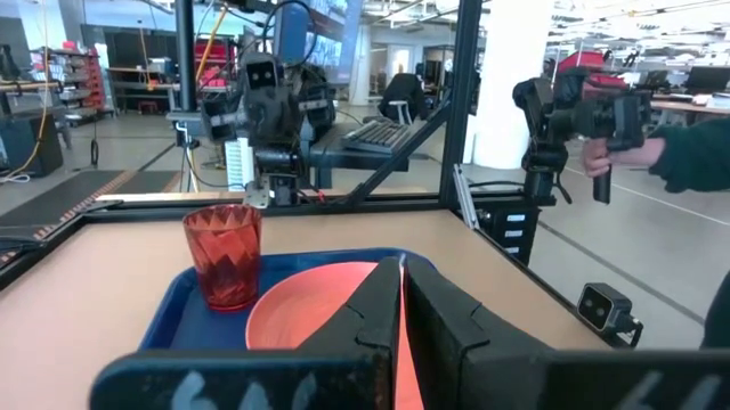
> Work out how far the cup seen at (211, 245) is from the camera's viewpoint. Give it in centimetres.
46.7 centimetres.
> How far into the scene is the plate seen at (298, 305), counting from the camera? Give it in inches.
19.3 inches.
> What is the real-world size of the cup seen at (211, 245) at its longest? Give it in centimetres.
14.6 centimetres.
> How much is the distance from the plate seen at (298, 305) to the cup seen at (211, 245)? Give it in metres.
0.136 metres.
